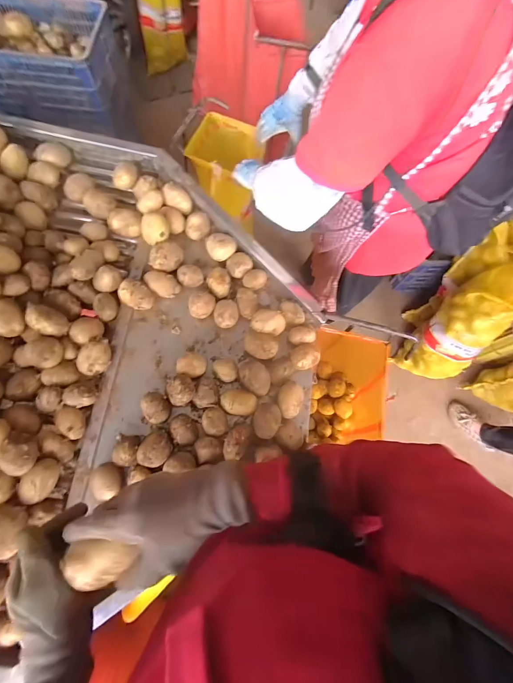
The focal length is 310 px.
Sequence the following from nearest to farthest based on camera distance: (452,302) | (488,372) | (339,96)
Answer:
(339,96) < (452,302) < (488,372)

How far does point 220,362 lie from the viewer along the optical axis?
2.105 ft

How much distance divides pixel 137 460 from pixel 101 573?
10.03 inches

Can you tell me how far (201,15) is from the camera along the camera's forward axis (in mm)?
1471

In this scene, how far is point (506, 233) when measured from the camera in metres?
1.111

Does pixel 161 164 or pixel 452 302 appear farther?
pixel 452 302

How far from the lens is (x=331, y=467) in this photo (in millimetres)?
334

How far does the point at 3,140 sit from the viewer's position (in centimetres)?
66.2

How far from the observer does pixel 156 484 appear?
332 millimetres

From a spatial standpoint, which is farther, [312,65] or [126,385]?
[312,65]

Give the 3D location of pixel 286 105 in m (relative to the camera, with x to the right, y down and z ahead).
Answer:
(0.079, -0.629, 0.826)

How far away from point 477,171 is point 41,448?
0.895m

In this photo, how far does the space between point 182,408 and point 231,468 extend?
322mm

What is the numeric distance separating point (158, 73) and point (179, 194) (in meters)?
1.846

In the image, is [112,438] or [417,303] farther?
[417,303]

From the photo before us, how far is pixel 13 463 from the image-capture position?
0.483 meters

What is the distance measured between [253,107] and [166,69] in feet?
2.854

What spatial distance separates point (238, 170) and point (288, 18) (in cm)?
85.9

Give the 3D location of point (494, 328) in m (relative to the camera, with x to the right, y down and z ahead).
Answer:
(0.840, -0.045, 1.114)

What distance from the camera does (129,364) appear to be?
63.5 cm

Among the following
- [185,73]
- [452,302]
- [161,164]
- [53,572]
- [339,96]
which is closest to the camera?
[53,572]

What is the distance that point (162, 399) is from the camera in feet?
1.911

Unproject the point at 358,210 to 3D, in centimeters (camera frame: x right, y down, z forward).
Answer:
(21.9, -28.2, 67.0)
